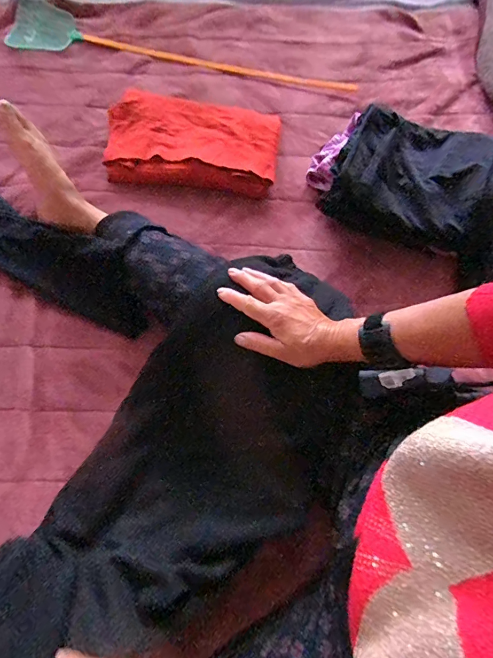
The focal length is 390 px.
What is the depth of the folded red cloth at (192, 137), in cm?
74.0
